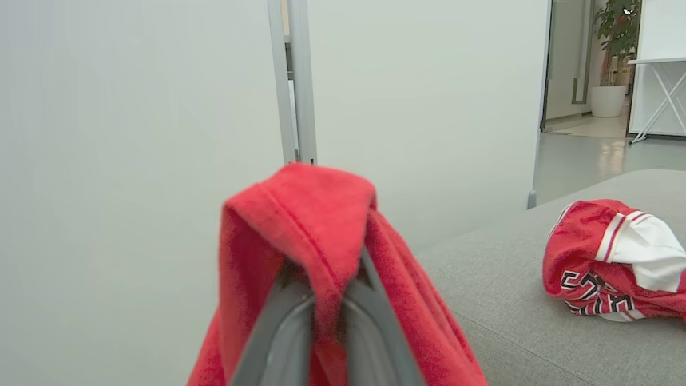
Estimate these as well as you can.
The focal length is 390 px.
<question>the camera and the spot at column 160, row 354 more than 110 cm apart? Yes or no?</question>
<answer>no</answer>
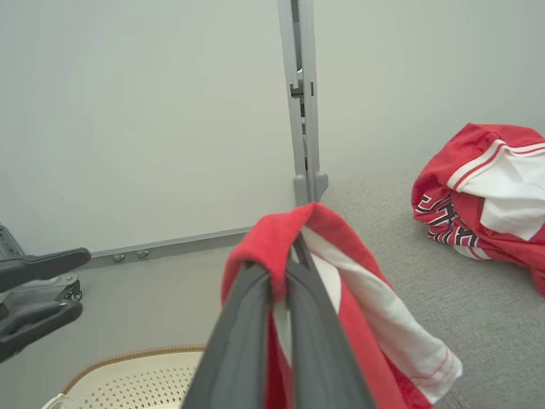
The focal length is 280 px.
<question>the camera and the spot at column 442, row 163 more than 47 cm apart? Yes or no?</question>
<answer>no</answer>
